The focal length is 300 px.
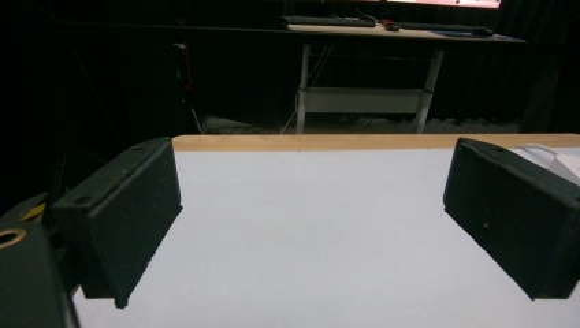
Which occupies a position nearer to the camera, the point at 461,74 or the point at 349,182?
the point at 349,182

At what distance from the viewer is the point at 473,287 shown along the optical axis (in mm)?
236

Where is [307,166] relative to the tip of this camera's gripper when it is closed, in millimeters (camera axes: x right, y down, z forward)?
(14, -3, 284)

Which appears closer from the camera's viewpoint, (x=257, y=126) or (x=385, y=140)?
(x=385, y=140)

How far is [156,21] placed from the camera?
120.3cm

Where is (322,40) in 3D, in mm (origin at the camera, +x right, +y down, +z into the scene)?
(116, -425, 1022)

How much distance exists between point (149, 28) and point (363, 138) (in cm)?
83.9

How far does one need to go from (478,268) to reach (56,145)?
3.769 ft

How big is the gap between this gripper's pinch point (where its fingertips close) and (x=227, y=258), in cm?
16.7

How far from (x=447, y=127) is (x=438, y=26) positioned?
1.30 m

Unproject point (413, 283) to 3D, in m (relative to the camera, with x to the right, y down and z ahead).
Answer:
(0.101, 0.097, 0.236)

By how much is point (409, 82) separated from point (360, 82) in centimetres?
39.3

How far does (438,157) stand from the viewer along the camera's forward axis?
43.9cm

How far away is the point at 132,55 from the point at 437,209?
1340 millimetres

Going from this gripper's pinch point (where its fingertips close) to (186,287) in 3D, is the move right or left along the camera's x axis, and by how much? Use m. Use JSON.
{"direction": "left", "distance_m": 0.087}

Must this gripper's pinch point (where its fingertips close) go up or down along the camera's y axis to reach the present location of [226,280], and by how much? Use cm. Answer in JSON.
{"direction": "down", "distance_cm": 8.5}

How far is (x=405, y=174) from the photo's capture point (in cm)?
39.1

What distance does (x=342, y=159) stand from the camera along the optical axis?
417 millimetres

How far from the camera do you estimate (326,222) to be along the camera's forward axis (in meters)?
0.30

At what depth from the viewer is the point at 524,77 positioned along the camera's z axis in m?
2.39

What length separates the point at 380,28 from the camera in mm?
1355

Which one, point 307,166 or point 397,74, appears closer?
point 307,166

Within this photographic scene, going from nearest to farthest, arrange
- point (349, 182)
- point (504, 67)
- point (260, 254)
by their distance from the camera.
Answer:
point (260, 254), point (349, 182), point (504, 67)

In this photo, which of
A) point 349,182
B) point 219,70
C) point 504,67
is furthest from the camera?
point 504,67

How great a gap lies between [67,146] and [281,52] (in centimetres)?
112.2

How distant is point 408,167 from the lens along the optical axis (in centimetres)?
40.6

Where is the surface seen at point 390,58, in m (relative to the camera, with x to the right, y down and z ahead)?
(0.678, -0.701, 1.964)
